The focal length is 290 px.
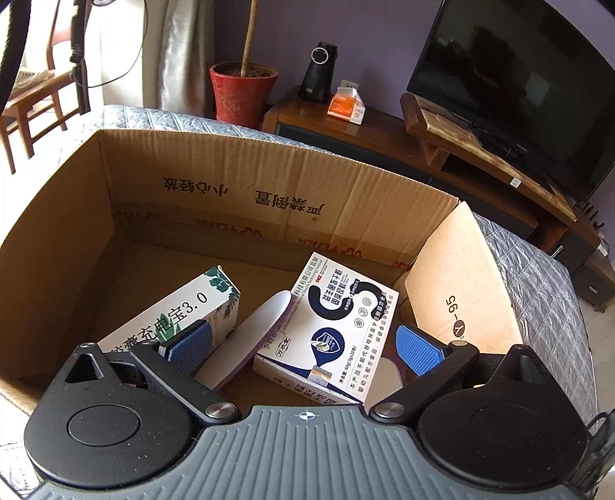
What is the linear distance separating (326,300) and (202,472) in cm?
21.0

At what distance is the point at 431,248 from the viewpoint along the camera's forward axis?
26.1 centimetres

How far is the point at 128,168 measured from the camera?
21.9 centimetres

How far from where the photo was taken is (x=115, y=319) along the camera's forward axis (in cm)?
23.7

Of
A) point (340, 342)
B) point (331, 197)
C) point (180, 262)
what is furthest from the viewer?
point (180, 262)

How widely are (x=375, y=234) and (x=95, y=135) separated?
28.0 cm

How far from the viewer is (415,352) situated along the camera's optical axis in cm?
11.7

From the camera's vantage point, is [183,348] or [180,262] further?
[180,262]

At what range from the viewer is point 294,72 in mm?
1077

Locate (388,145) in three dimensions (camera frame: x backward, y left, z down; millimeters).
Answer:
(-895, -277, -388)

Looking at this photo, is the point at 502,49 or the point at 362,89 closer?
the point at 502,49

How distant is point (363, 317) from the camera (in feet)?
0.80

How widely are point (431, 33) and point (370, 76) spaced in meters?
0.42

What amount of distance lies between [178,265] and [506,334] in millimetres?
311

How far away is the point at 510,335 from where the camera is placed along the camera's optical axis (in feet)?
0.51

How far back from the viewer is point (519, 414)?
0.05 metres

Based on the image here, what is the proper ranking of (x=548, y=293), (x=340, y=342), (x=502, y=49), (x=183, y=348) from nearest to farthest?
(x=183, y=348) → (x=340, y=342) → (x=548, y=293) → (x=502, y=49)

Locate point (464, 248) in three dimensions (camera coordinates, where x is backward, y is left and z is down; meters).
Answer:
(-0.219, -0.134, -0.010)

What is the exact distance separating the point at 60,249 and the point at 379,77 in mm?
1266

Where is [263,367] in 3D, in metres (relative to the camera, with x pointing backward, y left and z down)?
(-0.216, 0.034, 0.085)

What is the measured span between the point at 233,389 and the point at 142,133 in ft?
0.76

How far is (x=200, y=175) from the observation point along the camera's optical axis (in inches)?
9.13
